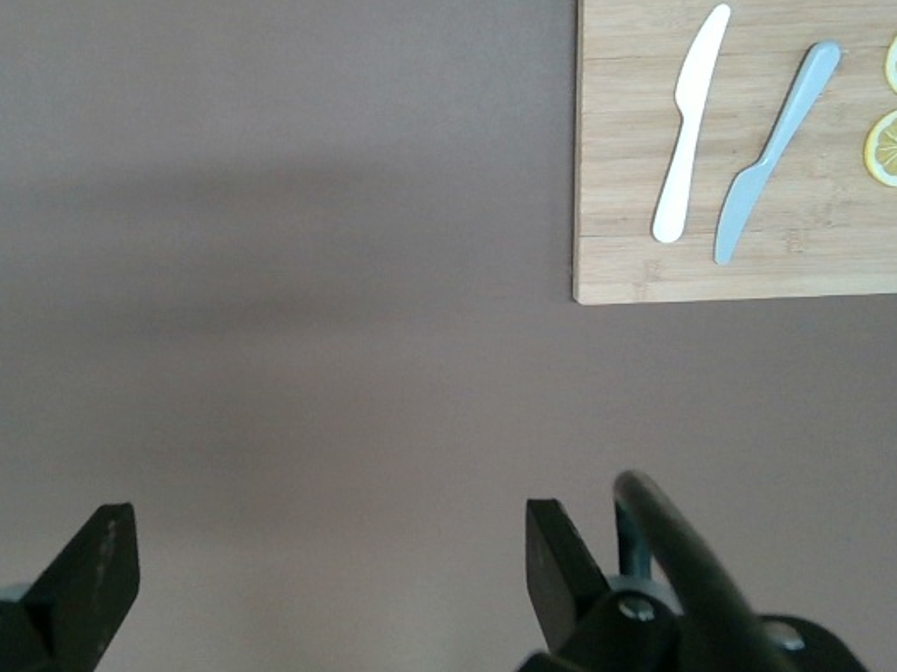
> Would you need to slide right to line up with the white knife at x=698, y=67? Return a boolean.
true
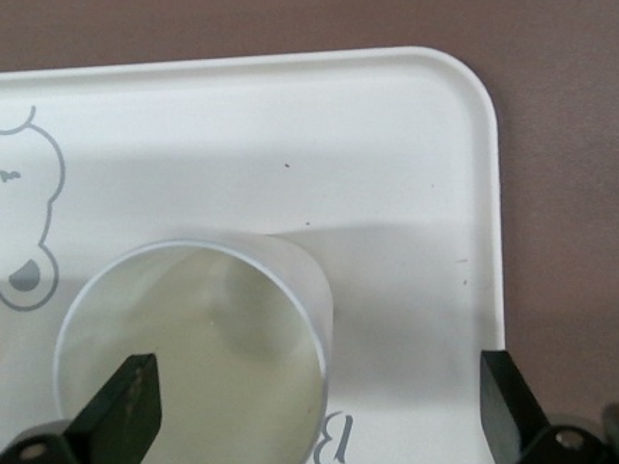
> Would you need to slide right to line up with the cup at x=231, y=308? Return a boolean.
false
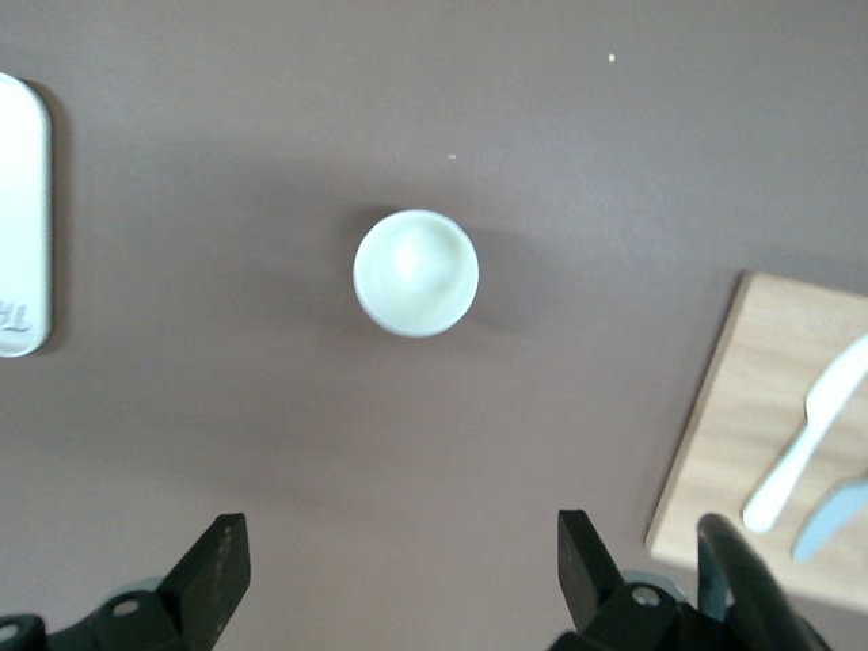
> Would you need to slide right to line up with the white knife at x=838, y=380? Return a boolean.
true
